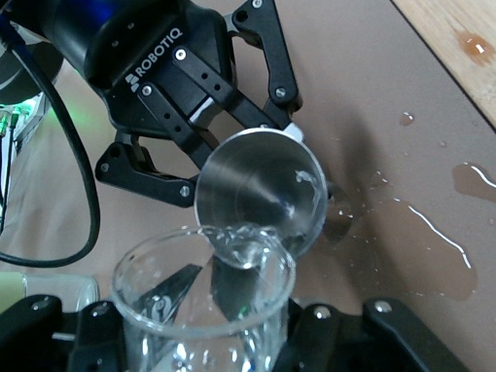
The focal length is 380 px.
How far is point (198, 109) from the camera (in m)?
0.20
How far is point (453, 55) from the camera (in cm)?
20.8
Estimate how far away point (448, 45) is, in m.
0.21
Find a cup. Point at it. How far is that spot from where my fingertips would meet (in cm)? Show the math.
Where the fingertips would meet: at (221, 277), depth ≈ 16.4 cm
Cup: at (201, 293), depth ≈ 12.4 cm
Ahead = object depth - fingertip depth = 12.4 - 16.4 = -4.0 cm
Right of the fingertips ≈ -0.4 cm
Down from the fingertips ≈ -0.9 cm
Total distance = √(ahead² + right² + down²) = √((-4.0)² + (-0.4)² + (-0.9)²) = 4.1 cm
